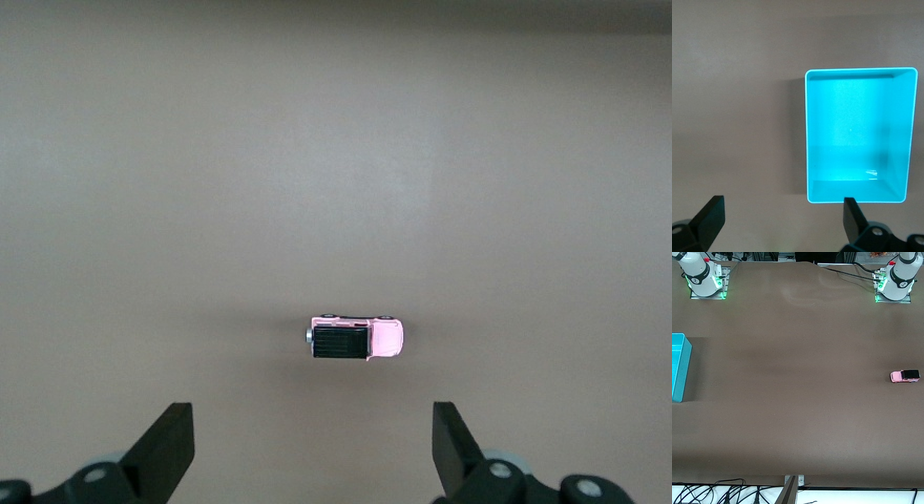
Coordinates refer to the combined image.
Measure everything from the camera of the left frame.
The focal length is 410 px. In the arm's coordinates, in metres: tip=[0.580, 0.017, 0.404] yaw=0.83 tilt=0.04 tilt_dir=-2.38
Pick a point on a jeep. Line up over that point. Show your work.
Jeep: at (358, 339)
Spot straight below the gripper: (343, 276)
Gap right in the image: about 0.018 m
Gap up in the image: about -0.076 m
Image right, in the arm's axes = (cos(yaw), sin(yaw)) = (cos(0.83), sin(0.83)) = (0.675, 0.738)
Image up, in the arm's axes = (-sin(yaw), cos(yaw)) = (-0.738, 0.675)
Move = gap right * image right + gap up * image up = 0.018 * (0.675, 0.738) + (-0.076) * (-0.738, 0.675) = (0.068, -0.038) m
Goal = tip + move = (0.580, 0.017) + (0.068, -0.038) = (0.648, -0.021) m
Length of the move = sqrt(0.068^2 + (-0.038)^2) = 0.078 m
Lined up before moving (within 0.02 m)? 0.078 >= 0.02, so no
